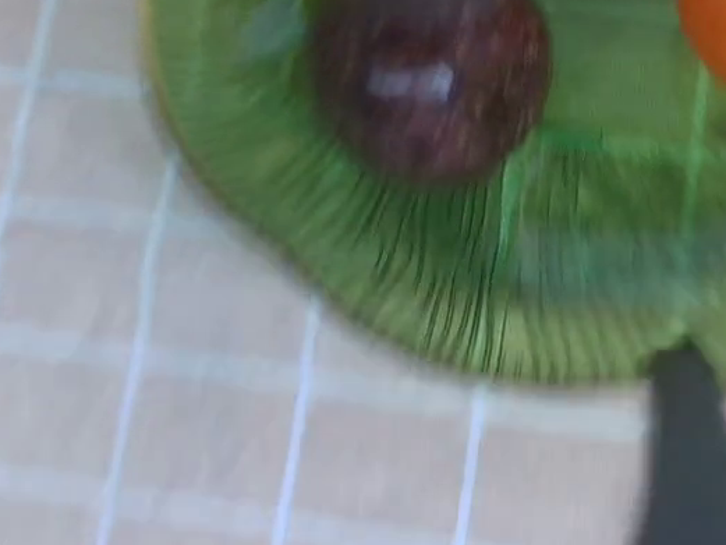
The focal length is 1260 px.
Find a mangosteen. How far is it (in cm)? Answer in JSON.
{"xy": [429, 41], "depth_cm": 29.4}
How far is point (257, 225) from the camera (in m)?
0.32
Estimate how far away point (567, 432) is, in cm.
33.6
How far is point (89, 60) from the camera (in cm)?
38.1
